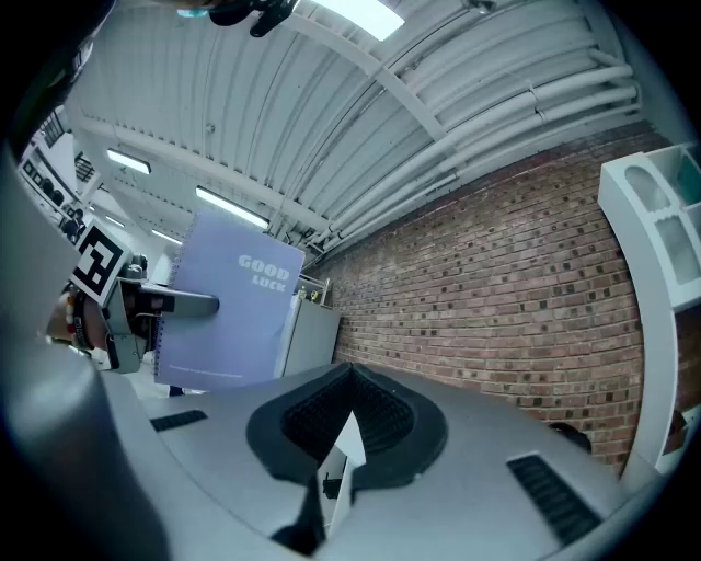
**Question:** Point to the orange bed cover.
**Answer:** There isn't an orange bed cover in this view.

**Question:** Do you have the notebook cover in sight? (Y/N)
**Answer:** Y

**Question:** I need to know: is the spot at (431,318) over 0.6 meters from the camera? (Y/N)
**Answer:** Y

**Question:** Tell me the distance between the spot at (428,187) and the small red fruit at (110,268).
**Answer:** This image doesn't seem to have a small red fruit in it.

